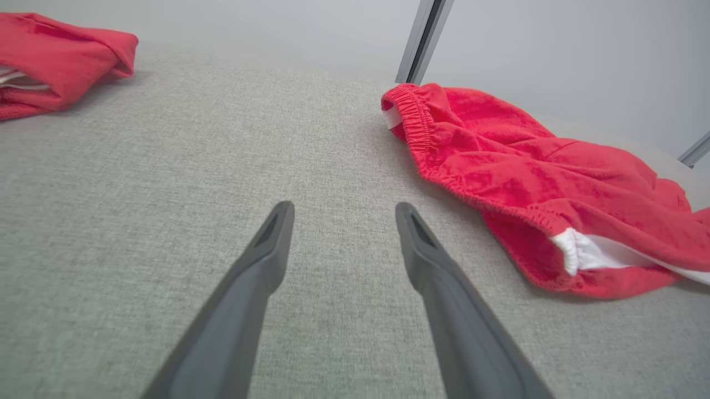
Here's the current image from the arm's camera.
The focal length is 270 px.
Tell which is farther away: the spot at <551, 152> or the spot at <523, 55>. Tell me briefly. The spot at <523, 55> is farther.
Estimate depth: the spot at <614, 217>. Tell me briefly. Around 184 mm.
what depth is the spot at <333, 205> at
Tell me briefly. It's roughly 176 mm from the lens.
What depth does the camera see the spot at <516, 242> at? Tell me briefly. 173 mm or so.
Which sits in front relative to the camera, the spot at <600, 54> or the spot at <354, 262>? Tell me briefly. It's the spot at <354, 262>.
From the spot at <333, 205>, how far is the spot at <354, 262>? Tell me briefly. Somewhere around 42 mm.
What distance is there between the spot at <516, 242> and the spot at <614, 217>? Tell me briefly. Somewhere around 81 mm.
